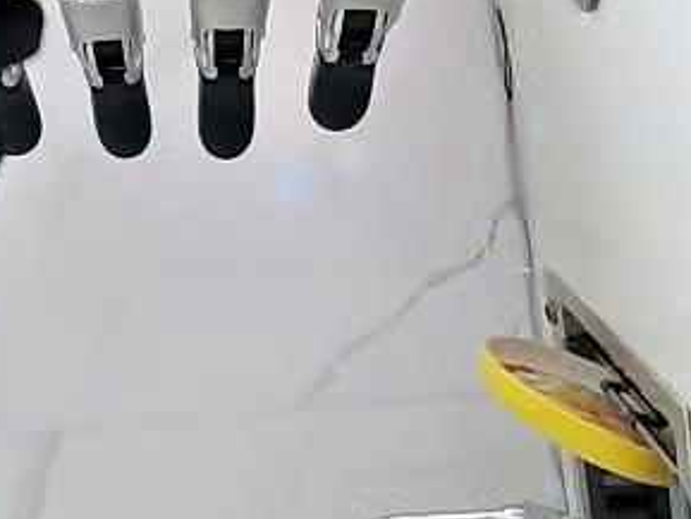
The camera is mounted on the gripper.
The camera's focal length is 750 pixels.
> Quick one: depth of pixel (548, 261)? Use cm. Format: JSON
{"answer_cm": 70.6}
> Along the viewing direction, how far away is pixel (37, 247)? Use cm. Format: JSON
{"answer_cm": 76.8}
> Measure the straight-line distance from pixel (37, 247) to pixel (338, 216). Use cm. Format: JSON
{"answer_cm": 32.7}
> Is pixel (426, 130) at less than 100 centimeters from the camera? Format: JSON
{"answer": true}
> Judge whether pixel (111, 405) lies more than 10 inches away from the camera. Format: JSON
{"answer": true}
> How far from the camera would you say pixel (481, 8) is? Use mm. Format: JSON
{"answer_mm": 774}
